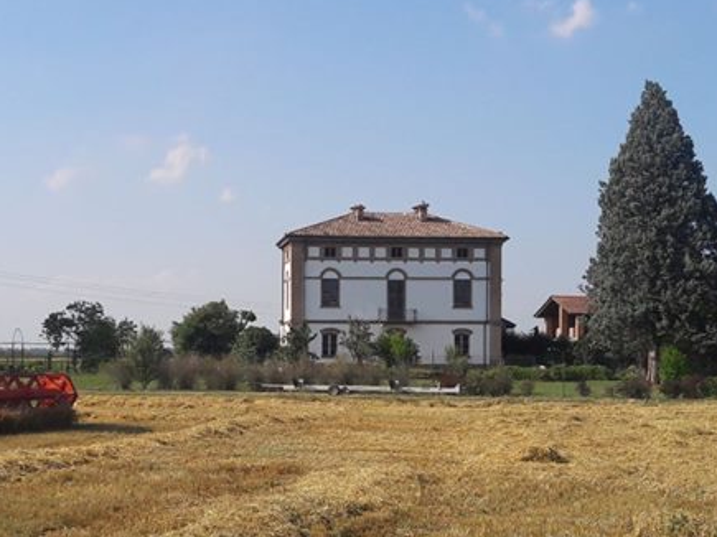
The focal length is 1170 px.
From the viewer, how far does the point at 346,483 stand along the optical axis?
45.1 ft

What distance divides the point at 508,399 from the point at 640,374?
486 inches

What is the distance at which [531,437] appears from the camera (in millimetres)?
23281

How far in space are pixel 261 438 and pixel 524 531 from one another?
11885 millimetres

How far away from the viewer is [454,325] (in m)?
69.6

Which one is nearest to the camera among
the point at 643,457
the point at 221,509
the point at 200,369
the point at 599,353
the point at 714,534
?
the point at 714,534

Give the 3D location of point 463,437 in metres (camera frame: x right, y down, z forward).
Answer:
(2.08, 3.38, 23.55)

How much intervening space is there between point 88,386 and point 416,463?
2966 centimetres

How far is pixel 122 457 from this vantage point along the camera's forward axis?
55.8 ft

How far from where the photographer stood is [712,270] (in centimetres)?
5617

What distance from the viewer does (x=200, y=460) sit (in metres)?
17.0

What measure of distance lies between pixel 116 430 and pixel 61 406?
55.9 inches

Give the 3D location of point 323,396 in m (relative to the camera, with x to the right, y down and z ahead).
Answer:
(-1.25, 4.57, 41.69)

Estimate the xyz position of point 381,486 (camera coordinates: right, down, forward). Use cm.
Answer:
(26, 257, 1371)

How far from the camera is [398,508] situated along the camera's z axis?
12246 millimetres

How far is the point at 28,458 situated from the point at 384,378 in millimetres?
32344

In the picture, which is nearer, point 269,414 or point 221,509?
point 221,509

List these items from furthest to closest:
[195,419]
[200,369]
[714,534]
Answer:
[200,369] → [195,419] → [714,534]

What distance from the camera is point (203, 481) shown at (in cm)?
1394

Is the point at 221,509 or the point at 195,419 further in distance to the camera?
the point at 195,419

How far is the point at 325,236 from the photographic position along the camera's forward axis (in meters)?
69.2

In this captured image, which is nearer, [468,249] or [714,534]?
[714,534]

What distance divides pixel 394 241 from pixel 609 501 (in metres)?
56.8
